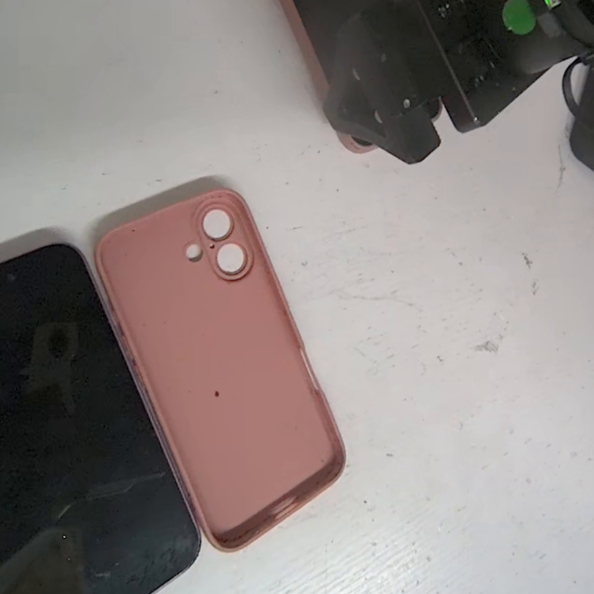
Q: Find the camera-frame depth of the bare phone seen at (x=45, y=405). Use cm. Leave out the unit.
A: 25.2
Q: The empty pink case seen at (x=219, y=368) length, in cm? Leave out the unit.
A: 15.4
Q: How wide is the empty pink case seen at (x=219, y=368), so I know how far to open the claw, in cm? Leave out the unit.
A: 7.7
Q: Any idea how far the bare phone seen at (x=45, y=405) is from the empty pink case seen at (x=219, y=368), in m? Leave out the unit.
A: 0.074
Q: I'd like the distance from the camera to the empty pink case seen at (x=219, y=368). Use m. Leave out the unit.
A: 0.290
